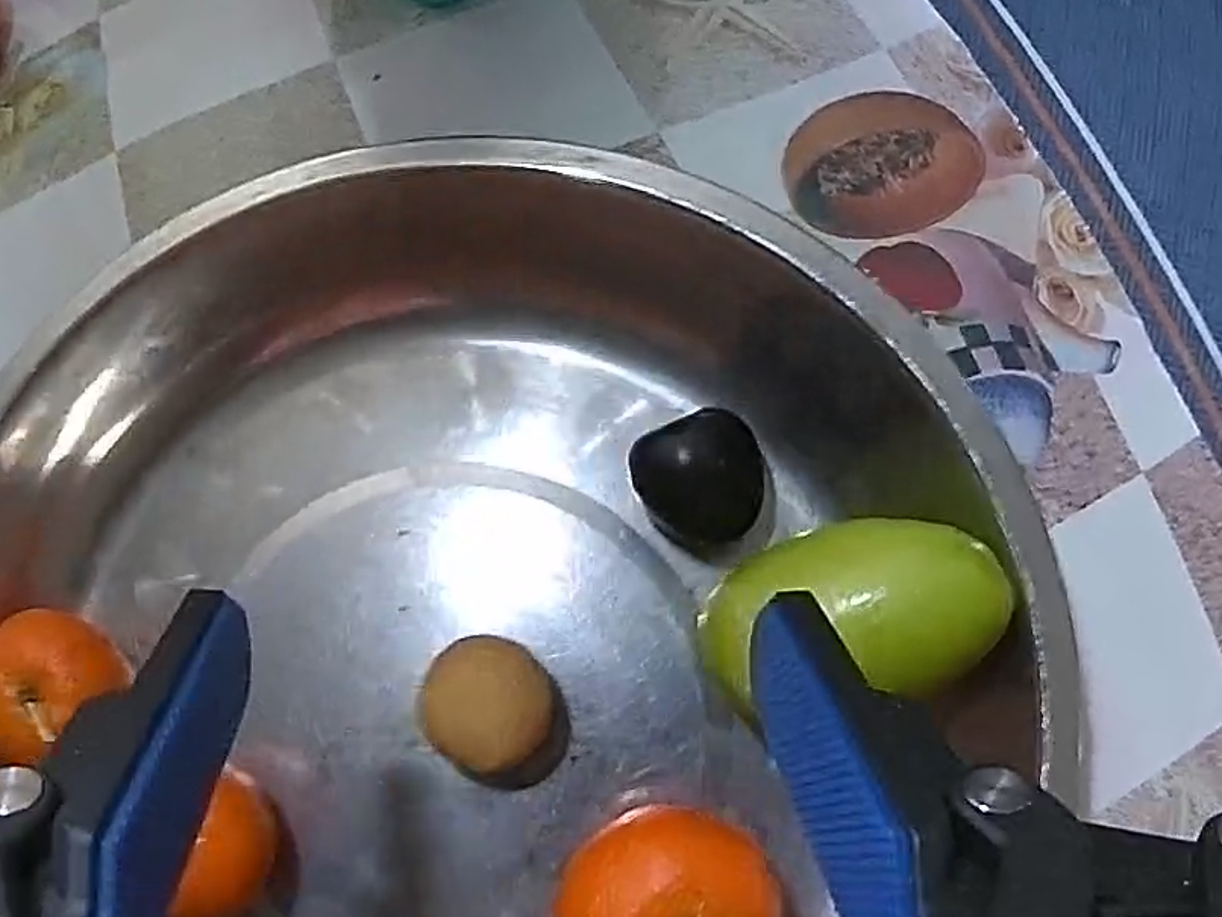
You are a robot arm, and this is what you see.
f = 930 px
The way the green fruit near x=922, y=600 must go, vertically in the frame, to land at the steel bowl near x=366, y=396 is up.
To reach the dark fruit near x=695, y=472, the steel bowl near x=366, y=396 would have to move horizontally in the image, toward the right.
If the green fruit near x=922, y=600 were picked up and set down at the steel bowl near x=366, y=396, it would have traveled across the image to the left.
